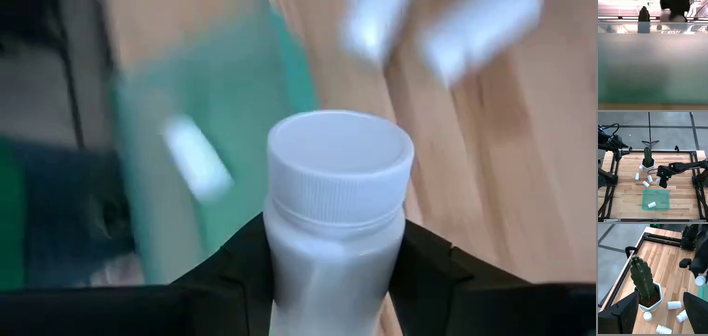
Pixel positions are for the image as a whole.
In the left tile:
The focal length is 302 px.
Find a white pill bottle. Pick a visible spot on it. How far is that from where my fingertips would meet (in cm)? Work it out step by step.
Where the fingertips would meet: pixel (332, 220), depth: about 10.9 cm
White pill bottle: pixel (340, 215), depth: about 6.8 cm
Forward = object depth - fingertip depth = 6.8 - 10.9 = -4.1 cm
Right of the fingertips: about -0.2 cm
Down from the fingertips: about -0.8 cm
Distance = sqrt(forward^2 + right^2 + down^2) = sqrt((-4.1)^2 + (-0.2)^2 + (-0.8)^2) = 4.2 cm
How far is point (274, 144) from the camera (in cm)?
7.3
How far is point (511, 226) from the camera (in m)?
0.217
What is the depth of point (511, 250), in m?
0.217
